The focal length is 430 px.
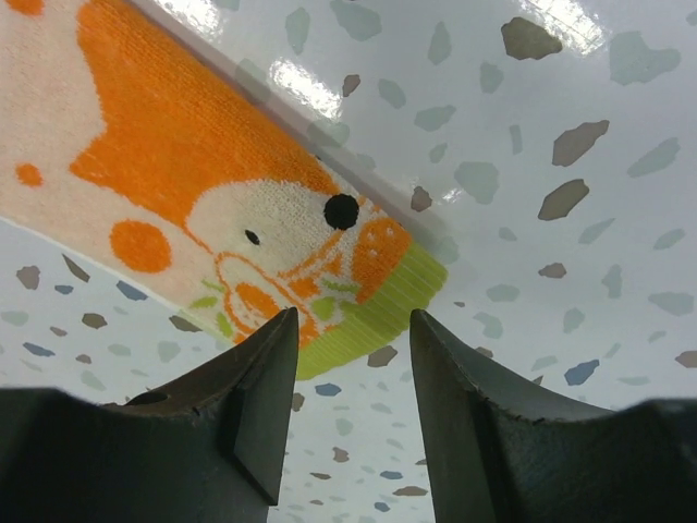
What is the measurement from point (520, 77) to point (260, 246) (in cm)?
12.0

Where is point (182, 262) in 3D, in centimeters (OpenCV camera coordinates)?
(-8.4, -0.3, 20.5)

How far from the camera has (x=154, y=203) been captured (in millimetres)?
187

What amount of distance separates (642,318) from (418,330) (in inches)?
4.96

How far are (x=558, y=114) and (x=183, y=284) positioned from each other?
0.592ft

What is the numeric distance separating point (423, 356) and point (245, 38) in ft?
0.393

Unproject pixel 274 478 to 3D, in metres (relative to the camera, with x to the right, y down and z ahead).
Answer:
(-0.021, 0.055, 0.111)

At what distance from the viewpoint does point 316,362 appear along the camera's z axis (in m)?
0.230

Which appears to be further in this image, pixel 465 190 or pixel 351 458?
pixel 351 458

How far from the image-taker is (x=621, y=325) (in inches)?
7.78

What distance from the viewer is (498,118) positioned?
0.150 meters

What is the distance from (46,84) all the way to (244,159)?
8.1cm

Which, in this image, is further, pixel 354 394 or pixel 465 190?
pixel 354 394

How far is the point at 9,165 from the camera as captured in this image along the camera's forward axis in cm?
18.8

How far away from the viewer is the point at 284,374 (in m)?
0.123

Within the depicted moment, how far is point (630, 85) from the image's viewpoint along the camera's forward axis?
138mm

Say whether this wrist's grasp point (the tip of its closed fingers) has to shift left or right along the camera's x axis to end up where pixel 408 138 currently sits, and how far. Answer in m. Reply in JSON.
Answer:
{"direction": "right", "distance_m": 0.021}

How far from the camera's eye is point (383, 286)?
190mm

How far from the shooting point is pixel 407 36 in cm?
13.8

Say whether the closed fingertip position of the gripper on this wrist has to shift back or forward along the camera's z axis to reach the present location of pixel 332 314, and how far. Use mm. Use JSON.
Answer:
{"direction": "forward", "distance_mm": 53}

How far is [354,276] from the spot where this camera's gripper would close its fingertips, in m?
0.042

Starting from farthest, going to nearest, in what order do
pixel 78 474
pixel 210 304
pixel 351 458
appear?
1. pixel 351 458
2. pixel 210 304
3. pixel 78 474

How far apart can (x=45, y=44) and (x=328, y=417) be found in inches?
9.19

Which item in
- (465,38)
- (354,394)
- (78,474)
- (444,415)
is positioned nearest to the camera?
(78,474)

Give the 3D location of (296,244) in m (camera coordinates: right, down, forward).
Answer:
(-0.026, -0.010, 0.183)

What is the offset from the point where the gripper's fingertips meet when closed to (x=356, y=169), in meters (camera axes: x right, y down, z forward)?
(0.001, -0.057, 0.019)

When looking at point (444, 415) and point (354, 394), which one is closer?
point (444, 415)
